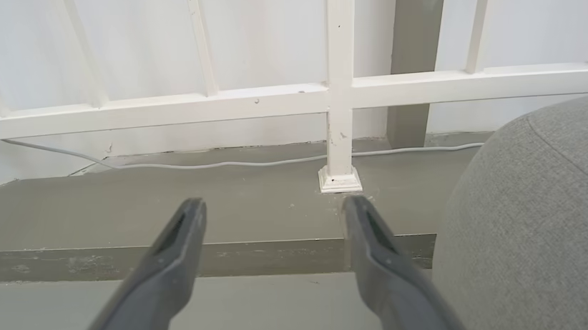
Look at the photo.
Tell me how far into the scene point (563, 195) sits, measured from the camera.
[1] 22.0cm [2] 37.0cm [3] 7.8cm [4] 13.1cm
[1] 22.0cm
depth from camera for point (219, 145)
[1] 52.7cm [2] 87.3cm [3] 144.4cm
[2] 87.3cm
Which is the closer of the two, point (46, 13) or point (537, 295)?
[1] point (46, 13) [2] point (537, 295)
[2] point (537, 295)
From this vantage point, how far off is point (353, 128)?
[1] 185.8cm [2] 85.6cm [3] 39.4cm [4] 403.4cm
[2] 85.6cm
